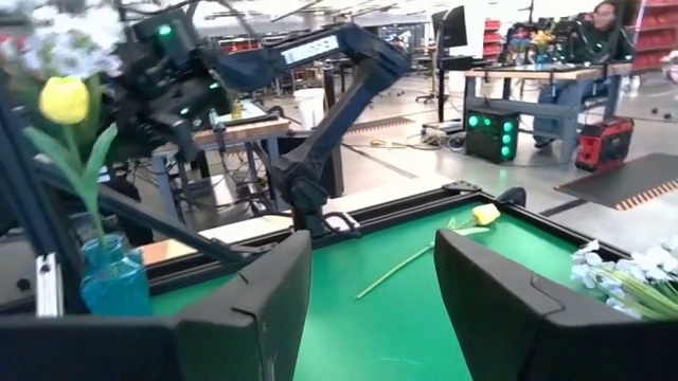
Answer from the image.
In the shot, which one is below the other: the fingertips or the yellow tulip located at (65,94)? The fingertips
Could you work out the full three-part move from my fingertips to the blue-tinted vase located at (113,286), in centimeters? left by 28.4, down by 20.3 and forward by 24.9
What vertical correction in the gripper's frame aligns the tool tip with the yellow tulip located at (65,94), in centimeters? up by 2.4
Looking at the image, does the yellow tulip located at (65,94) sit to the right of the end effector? No
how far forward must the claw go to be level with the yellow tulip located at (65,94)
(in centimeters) 25.1
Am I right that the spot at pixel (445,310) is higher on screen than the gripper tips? No
